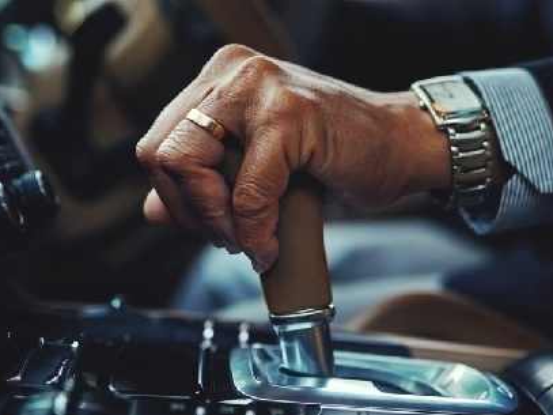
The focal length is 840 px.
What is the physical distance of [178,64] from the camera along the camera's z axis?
128 cm

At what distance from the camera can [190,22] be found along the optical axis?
4.25 ft

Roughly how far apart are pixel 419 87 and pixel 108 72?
771 millimetres

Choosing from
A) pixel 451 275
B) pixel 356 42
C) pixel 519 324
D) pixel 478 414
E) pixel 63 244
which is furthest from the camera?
pixel 356 42

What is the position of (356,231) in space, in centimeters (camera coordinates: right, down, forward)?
(13, 4, 136)

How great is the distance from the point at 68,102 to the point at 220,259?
0.33 metres

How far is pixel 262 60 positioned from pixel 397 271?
2.26 feet

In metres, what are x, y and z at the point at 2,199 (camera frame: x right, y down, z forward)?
(-0.17, 0.00, 0.52)

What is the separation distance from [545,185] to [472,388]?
0.69 ft

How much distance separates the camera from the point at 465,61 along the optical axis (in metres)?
1.44

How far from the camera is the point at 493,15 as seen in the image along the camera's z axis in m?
1.40

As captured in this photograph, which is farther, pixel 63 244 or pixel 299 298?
pixel 63 244

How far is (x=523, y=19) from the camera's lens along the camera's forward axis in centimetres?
131

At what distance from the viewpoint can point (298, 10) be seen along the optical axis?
5.44 ft

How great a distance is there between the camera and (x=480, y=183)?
25.3 inches

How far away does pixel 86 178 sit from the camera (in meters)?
1.28

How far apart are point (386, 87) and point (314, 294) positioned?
103 cm

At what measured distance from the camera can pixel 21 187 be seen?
0.54m

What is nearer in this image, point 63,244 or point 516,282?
point 516,282

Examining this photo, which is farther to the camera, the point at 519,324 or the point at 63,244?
the point at 63,244

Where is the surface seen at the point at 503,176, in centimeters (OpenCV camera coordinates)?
(18, -2, 65)

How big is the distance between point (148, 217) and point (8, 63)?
1.02m

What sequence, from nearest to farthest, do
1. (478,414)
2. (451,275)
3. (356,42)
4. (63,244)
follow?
(478,414) < (451,275) < (63,244) < (356,42)
